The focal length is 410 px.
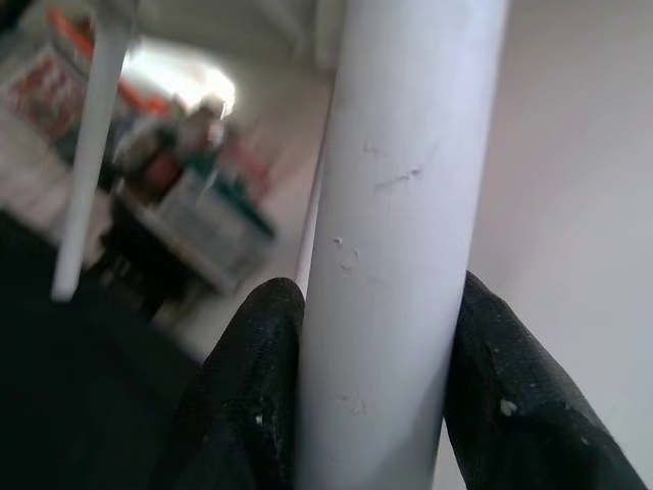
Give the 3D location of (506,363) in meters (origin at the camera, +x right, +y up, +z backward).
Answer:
(0.027, -0.019, -0.062)

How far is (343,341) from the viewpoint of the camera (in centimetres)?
6.6

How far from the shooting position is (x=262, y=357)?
6.6 cm

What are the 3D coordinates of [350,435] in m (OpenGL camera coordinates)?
(0.004, -0.032, -0.067)

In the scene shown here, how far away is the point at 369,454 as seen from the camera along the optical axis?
0.067m

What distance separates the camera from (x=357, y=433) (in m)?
0.067

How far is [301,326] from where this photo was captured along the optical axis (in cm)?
7.8

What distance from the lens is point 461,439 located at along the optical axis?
6.9 cm

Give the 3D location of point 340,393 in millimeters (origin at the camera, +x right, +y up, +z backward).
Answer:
(2, -25, -67)

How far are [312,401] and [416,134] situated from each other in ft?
0.154

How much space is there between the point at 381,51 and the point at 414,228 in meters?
0.027

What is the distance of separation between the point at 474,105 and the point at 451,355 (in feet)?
0.137

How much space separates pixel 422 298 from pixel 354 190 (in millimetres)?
20

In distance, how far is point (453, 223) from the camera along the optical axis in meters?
0.065

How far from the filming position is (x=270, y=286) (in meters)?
0.085

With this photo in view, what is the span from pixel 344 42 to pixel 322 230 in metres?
0.031

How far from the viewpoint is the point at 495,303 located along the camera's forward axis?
74mm

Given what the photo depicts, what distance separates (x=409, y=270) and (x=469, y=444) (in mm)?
30
